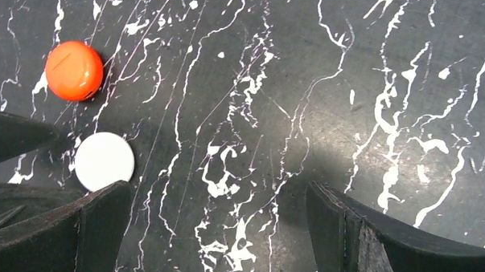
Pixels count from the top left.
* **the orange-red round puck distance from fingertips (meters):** 0.179
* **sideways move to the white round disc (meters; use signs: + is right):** -0.094
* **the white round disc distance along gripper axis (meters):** 0.076
